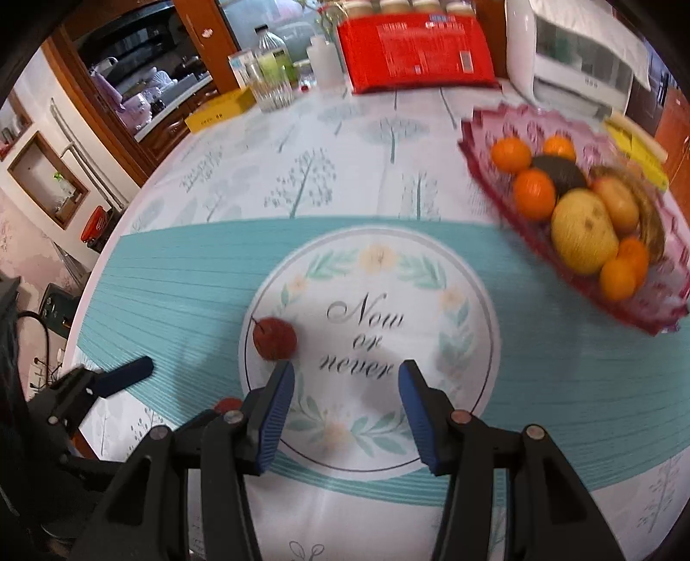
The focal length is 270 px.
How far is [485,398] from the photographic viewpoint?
15.3 cm

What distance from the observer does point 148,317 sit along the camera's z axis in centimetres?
25.1

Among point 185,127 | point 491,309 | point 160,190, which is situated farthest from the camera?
point 185,127

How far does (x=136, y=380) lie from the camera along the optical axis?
0.477 feet

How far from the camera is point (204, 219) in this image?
30.2 cm

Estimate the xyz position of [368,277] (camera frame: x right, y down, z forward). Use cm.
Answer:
(1.8, -1.6, 21.2)

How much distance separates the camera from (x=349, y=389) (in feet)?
0.580

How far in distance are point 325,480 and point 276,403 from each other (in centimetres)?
10.9

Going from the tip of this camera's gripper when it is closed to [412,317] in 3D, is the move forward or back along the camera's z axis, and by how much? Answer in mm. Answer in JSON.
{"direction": "forward", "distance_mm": 61}

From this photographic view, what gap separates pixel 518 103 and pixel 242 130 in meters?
0.535

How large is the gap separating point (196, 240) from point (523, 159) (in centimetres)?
36.0

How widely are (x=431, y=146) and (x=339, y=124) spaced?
151mm

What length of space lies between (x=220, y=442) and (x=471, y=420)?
7.8 cm

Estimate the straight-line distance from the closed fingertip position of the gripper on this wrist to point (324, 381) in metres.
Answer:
0.061

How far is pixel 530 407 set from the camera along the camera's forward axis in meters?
0.141

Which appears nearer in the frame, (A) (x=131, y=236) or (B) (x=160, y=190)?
(A) (x=131, y=236)

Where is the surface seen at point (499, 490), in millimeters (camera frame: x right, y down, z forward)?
(104, 132, 120)

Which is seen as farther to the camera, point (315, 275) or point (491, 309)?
point (315, 275)

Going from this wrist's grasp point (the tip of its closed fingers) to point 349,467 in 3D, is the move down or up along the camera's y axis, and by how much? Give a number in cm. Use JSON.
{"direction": "down", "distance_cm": 7.9}

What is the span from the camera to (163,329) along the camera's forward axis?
238mm

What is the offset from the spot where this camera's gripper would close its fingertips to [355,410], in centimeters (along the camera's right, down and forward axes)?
(0.6, 4.1, 4.0)

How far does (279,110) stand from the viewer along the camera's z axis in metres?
0.420

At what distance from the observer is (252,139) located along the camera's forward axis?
1.244ft

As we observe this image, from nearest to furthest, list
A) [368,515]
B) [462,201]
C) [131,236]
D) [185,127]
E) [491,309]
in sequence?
1. [368,515]
2. [491,309]
3. [462,201]
4. [131,236]
5. [185,127]

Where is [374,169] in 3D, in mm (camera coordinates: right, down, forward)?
(32, -143, 270)

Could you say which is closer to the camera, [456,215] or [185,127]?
[456,215]

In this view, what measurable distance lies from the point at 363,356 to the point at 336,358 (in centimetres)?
2.0
